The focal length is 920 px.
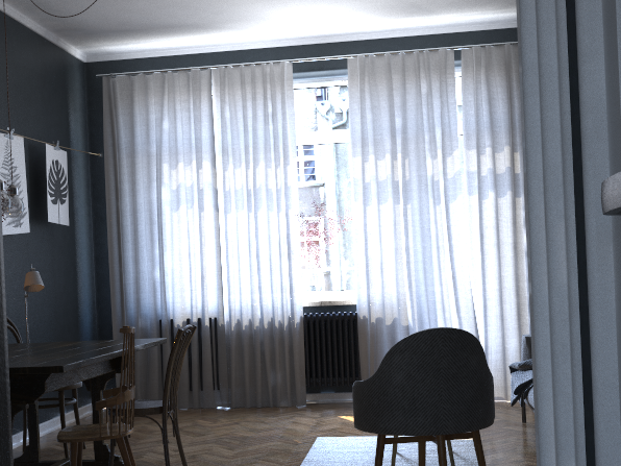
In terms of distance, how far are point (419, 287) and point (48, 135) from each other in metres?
3.09

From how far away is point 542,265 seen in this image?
2.68 feet

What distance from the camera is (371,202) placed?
24.1ft

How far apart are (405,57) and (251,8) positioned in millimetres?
1357

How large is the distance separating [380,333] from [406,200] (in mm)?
1068

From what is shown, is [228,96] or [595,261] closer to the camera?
[595,261]

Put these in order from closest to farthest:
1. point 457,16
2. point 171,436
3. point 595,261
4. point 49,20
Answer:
point 595,261 → point 171,436 → point 49,20 → point 457,16

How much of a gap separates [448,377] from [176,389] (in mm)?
1732

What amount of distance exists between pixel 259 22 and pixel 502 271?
2.68 meters

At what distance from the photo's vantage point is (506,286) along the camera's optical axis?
7204 mm

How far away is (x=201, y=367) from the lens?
7.52 m

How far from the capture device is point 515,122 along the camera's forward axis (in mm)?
7242

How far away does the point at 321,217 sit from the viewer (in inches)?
296

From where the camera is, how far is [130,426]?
13.9ft

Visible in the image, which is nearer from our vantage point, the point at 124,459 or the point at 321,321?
the point at 124,459

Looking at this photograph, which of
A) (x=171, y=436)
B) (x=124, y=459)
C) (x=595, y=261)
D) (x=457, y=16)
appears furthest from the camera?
(x=457, y=16)

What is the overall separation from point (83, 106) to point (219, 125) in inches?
47.8

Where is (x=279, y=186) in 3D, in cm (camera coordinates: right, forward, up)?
(-25, 743, 37)

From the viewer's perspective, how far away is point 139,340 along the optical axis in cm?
526

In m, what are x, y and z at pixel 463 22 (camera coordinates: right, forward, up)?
(1.21, 7.46, 1.66)

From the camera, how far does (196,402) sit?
7479 mm

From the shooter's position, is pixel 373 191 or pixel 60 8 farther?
pixel 373 191

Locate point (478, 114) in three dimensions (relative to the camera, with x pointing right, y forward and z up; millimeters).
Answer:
(1306, 7272, 919)
